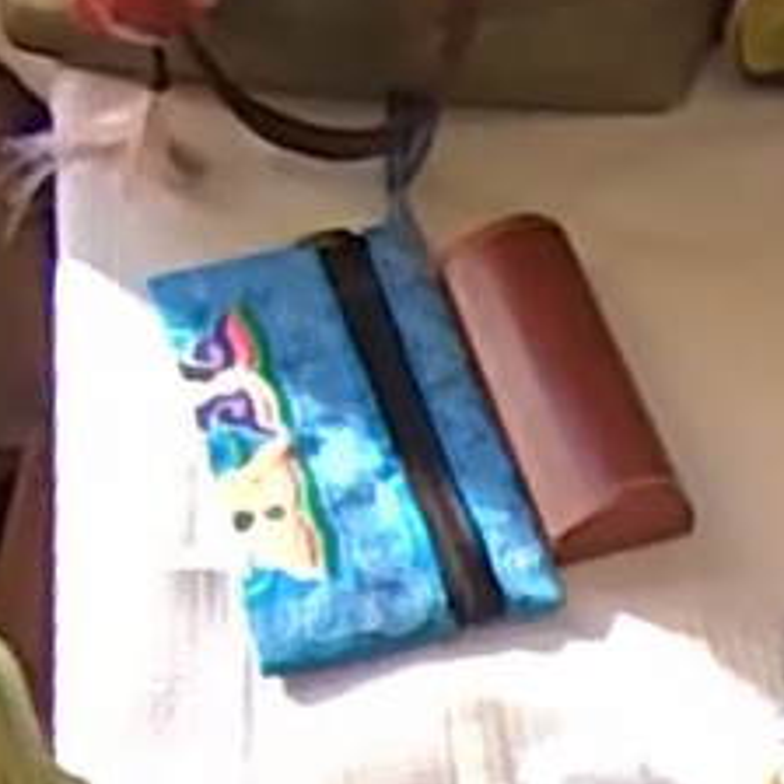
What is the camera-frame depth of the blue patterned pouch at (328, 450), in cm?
90.0
